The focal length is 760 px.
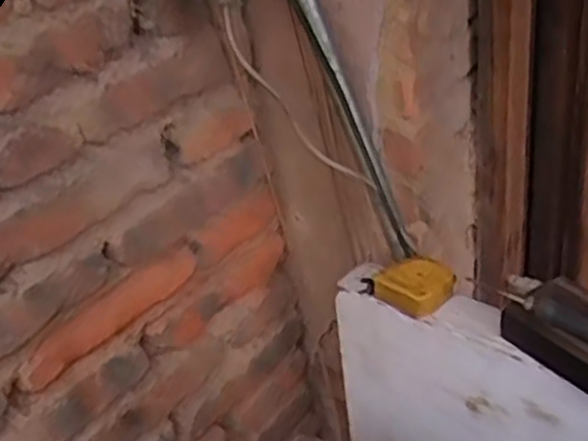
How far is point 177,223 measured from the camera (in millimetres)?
864

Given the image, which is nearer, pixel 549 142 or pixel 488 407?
pixel 488 407

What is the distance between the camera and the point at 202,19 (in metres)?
0.82

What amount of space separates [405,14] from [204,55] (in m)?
0.22

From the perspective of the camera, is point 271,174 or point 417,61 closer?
point 417,61

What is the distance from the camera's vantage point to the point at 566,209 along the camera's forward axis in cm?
109.8

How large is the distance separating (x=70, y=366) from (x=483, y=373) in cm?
41.4

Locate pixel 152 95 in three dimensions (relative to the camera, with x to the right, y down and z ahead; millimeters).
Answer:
(-137, -123, 789)

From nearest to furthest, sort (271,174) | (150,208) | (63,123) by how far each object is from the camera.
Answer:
(63,123) < (150,208) < (271,174)

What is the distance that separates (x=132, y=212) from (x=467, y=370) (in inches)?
14.83

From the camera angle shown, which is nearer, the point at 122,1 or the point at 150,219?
the point at 122,1

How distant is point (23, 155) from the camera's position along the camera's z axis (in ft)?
2.29

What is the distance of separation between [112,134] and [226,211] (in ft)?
0.64

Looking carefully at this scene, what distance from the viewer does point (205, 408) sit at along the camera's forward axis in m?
0.97

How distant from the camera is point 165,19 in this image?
2.592ft

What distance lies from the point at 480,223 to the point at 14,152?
616mm

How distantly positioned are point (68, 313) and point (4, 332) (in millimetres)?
68

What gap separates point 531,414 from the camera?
71.9 centimetres

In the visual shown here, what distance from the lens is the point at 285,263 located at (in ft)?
3.46

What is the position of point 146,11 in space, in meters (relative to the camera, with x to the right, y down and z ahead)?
(-0.139, -0.201, 0.770)

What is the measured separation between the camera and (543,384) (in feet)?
2.26

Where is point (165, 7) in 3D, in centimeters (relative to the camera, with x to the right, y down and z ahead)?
(-12.3, -21.0, 78.7)

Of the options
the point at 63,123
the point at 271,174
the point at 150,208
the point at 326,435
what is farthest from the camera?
the point at 326,435
